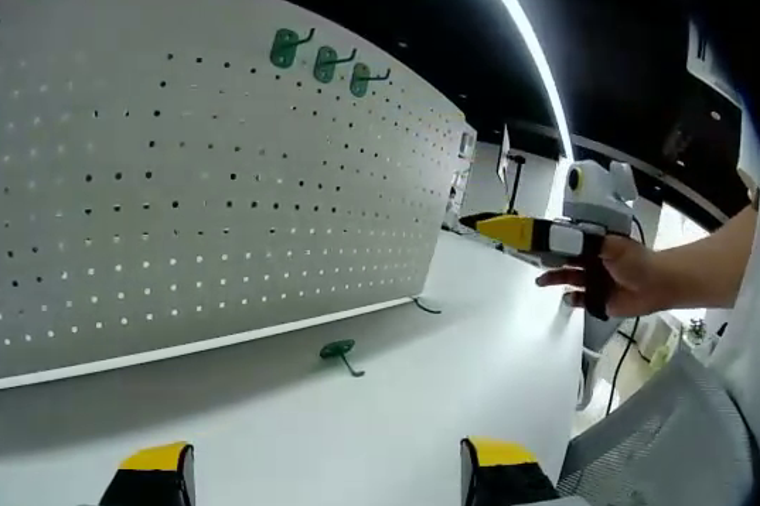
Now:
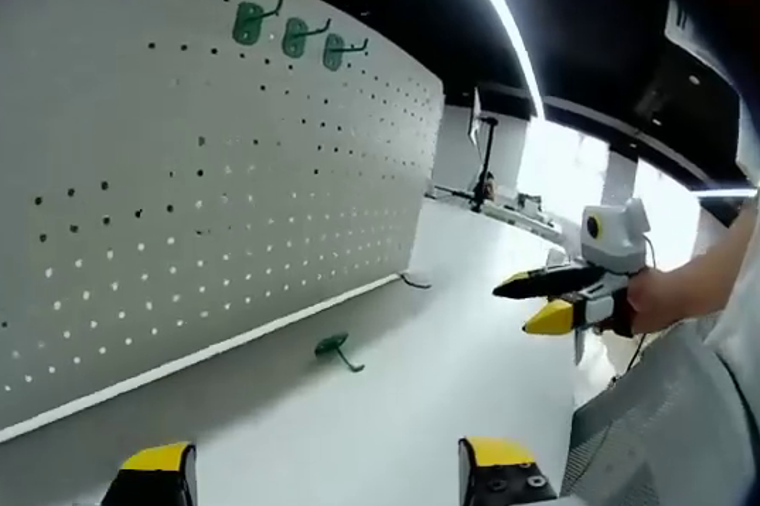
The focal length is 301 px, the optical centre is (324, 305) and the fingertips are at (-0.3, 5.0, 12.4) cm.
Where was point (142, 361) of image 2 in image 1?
[158, 338]
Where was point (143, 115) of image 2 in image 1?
[187, 119]
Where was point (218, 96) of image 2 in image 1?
[254, 111]
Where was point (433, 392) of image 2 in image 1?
[433, 404]
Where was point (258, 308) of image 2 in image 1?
[272, 308]
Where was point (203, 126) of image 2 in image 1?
[237, 136]
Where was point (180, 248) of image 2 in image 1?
[208, 240]
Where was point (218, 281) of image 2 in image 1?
[239, 277]
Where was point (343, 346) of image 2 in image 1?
[348, 353]
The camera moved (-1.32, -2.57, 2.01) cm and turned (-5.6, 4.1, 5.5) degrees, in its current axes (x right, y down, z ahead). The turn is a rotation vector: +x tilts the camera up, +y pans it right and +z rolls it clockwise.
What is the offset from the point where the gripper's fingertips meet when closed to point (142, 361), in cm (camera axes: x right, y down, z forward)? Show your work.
Same point in image 1: (158, 338)
Lens distortion: large, but it mostly cancels out here
Corrected for the turn = (158, 338) rotated by (5.6, -4.1, -5.5) degrees = (133, 327)
Shift in y = 327 − 361 = -34 px
Pixels from centre = 327 − 305 = 22 px
Depth = (focal length × move down − pixels from centre × move ahead) / shift = (301 × (-2.57) − 22 × 2.01) / (-34) = (-773.57 − 44.22) / (-34) = -817.79 / (-34) = 24.1 cm
Right of the camera ≈ -17.1 cm
Down from the camera ≈ 5.2 cm
Offset = (right, down, depth) − fingertips = (-17.1, 5.2, 24.1) − (-0.3, 5.0, 12.4) = (-16.8, 0.2, 11.7) cm
Would closing now pinch that exact spot? no
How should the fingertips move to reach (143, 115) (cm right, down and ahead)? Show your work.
Same point in image 1: (187, 119)
Lens distortion: too large to triangulate
Depth by eye ≈ 14.8 cm
Right of the camera ≈ -12.6 cm
Down from the camera ≈ -13.2 cm
Offset = (right, down, depth) − fingertips = (-12.6, -13.2, 14.8) − (-0.3, 5.0, 12.4) = (-12.3, -18.2, 2.4) cm
Would closing now pinch that exact spot? no
